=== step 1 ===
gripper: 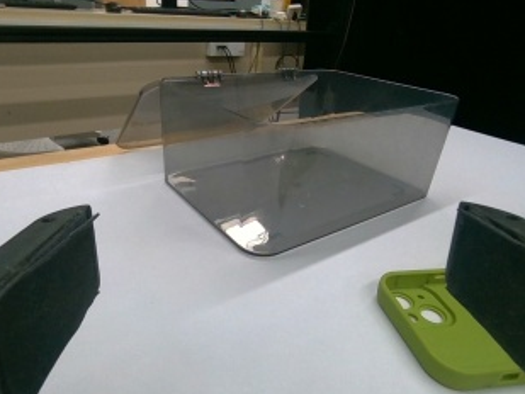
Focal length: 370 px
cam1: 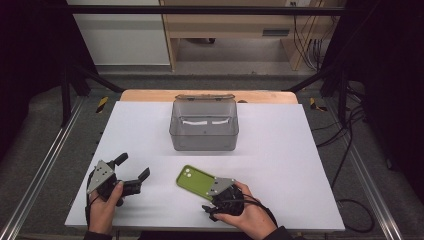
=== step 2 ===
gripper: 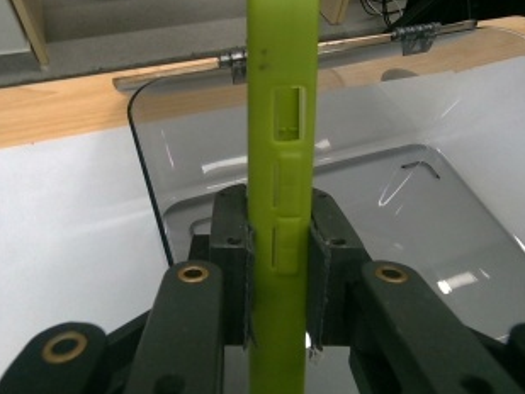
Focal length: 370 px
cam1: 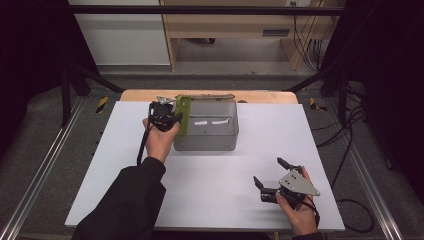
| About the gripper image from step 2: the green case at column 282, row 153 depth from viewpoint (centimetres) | 8.6 |
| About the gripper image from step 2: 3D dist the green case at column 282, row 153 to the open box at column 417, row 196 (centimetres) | 21.3 |
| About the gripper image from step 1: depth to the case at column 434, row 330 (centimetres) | 21.2 |
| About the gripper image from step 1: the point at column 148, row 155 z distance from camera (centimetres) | 41.8 |
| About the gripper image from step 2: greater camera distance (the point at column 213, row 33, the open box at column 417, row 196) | point at column 213, row 33 |
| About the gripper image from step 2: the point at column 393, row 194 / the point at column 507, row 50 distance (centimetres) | 10.8 |
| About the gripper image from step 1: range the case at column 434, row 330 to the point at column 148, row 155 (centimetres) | 33.0 |
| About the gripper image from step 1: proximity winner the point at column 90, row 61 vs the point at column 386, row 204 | point at column 386, row 204 |
